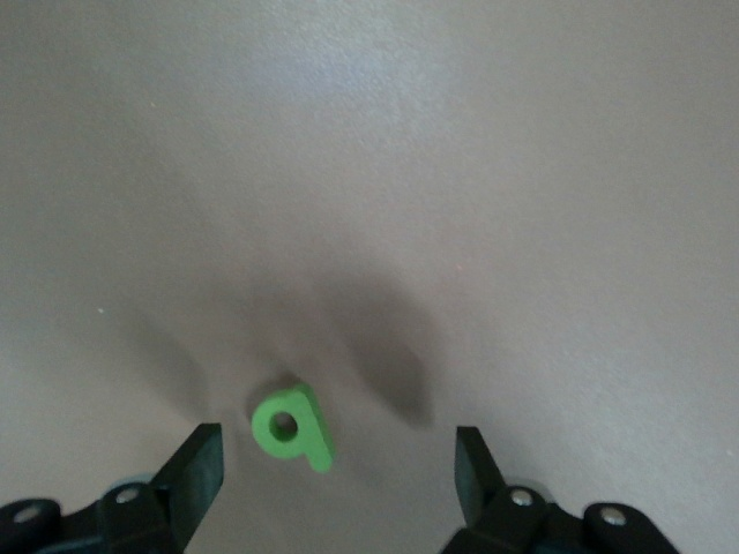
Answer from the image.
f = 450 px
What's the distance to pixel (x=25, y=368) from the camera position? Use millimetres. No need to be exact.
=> 168 millimeters
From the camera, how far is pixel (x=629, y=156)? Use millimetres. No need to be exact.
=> 157 millimeters
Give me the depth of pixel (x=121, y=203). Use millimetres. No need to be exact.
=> 160 millimeters
